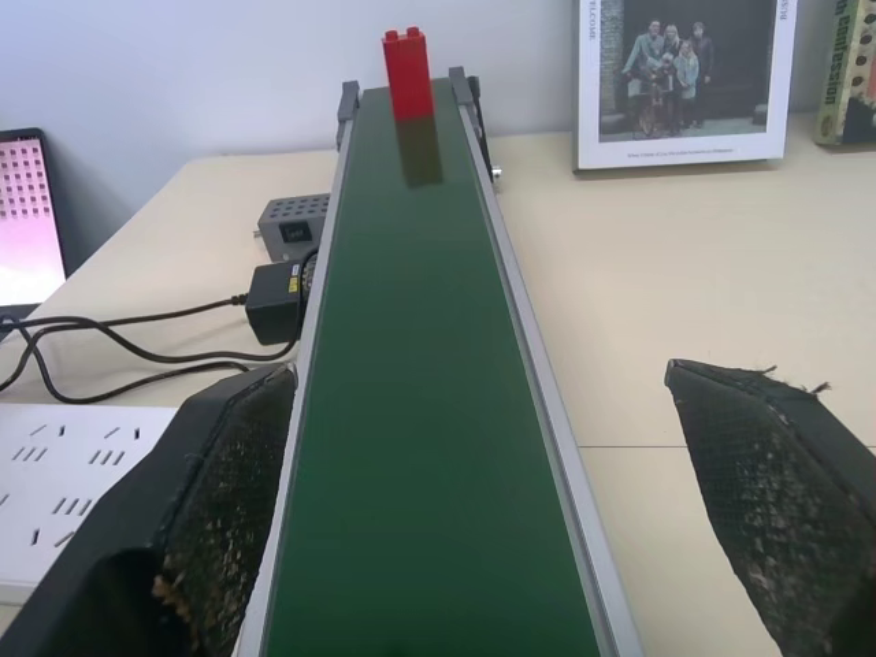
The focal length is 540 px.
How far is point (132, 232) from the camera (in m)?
0.492
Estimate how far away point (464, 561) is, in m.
0.147
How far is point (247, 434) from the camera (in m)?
0.077
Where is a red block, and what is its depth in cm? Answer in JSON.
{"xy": [403, 51], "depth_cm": 40.9}
